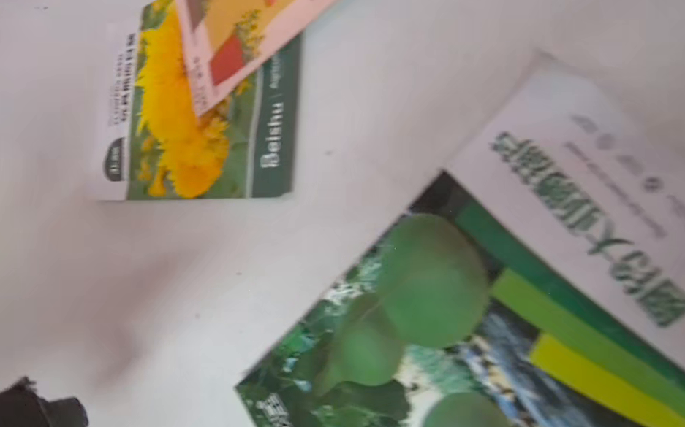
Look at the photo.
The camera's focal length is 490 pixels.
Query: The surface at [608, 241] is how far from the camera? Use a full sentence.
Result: The surface at [608, 241] lies at roughly 14.9cm from the camera.
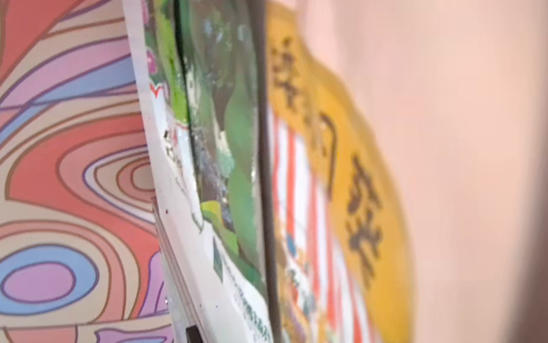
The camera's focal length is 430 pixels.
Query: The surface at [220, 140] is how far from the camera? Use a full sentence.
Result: The surface at [220, 140] lies at roughly 18.7cm from the camera.
